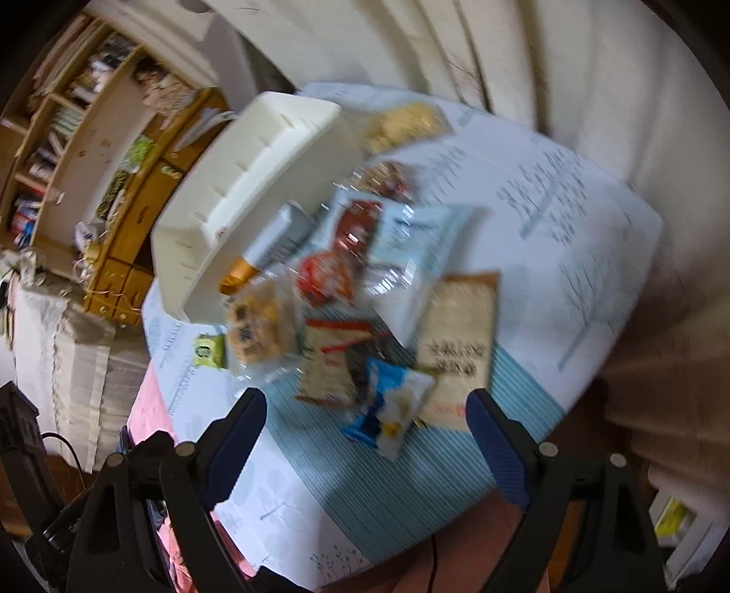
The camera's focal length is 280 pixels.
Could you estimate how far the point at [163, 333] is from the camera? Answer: 43.0 cm
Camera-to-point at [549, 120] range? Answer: 20.2 cm
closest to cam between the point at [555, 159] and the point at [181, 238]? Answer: the point at [555, 159]
